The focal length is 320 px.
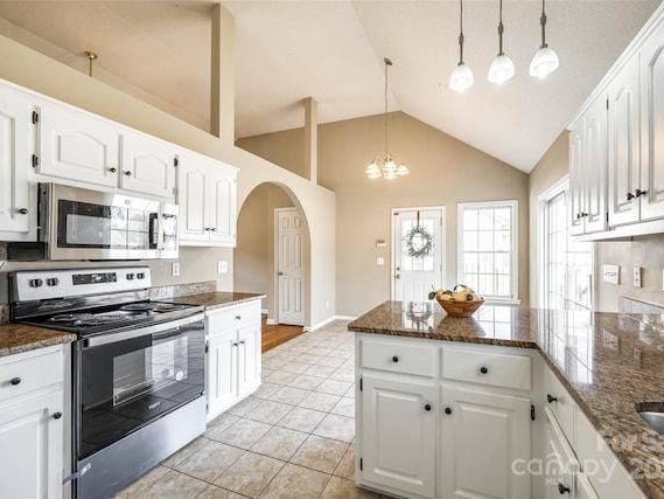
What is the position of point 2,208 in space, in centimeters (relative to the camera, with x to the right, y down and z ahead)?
(-157, -20, 158)

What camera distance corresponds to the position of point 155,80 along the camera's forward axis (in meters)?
4.28

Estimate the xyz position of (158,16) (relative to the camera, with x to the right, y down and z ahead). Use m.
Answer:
(-1.70, -2.28, 3.17)

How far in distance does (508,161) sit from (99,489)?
220 inches

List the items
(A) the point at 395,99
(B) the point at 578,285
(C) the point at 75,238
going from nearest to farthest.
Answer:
(C) the point at 75,238, (B) the point at 578,285, (A) the point at 395,99

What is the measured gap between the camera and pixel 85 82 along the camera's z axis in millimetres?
2203

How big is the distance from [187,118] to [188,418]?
4918 mm

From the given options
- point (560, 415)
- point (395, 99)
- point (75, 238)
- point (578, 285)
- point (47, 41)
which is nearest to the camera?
point (560, 415)

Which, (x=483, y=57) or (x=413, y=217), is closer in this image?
(x=483, y=57)

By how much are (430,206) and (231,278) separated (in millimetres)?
3566

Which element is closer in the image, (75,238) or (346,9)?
(75,238)

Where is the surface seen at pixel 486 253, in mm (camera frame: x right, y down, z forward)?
(2514, 56, 5029)

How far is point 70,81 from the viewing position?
212cm

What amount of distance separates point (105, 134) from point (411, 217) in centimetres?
448

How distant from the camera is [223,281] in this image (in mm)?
3265

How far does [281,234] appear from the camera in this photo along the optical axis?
5879 mm

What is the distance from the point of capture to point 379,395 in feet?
5.32

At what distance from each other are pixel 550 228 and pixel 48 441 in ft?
16.0

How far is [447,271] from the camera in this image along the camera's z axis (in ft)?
17.1

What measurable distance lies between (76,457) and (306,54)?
425 centimetres

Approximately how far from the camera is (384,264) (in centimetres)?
567

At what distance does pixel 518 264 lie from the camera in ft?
15.7

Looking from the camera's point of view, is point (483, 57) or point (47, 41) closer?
point (483, 57)
